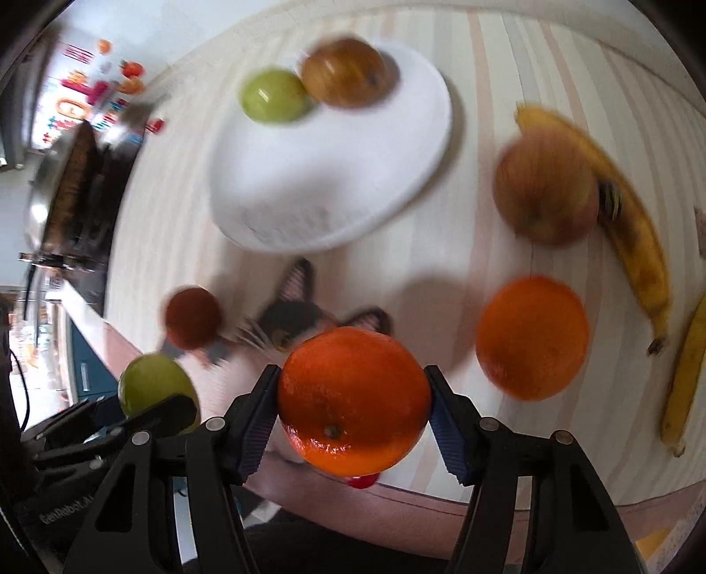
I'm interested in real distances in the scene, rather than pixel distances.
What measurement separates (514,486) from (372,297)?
14.1cm

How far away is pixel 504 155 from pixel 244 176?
0.654ft

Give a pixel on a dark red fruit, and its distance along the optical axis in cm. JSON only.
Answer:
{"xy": [191, 316], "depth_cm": 18.1}

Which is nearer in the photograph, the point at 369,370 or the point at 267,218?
the point at 369,370

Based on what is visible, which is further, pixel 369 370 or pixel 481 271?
pixel 481 271

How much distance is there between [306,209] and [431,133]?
0.10 m

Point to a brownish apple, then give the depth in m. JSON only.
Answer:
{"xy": [347, 73], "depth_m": 0.134}

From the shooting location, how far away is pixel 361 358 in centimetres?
8.5

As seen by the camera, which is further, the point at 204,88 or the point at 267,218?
the point at 204,88

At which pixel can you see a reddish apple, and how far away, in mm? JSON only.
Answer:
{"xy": [545, 187], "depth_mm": 92}

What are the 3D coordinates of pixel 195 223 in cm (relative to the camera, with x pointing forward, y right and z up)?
(24.5, -16.2, 8.0)

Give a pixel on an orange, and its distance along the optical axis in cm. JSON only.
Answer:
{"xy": [353, 399], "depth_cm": 7.8}

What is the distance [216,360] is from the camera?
0.729 ft

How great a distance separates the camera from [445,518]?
5.65 inches

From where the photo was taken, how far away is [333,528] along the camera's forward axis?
0.17 meters

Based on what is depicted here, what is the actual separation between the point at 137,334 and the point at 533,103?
49.9 cm

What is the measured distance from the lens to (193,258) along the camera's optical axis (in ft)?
0.79

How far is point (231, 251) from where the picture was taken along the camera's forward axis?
22.1 cm

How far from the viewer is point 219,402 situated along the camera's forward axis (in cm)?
22.0

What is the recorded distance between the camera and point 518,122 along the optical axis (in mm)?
137

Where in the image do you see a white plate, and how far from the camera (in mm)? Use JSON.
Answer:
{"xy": [353, 177], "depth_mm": 176}

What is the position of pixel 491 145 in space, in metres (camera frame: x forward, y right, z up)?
(0.148, 0.098, 0.107)
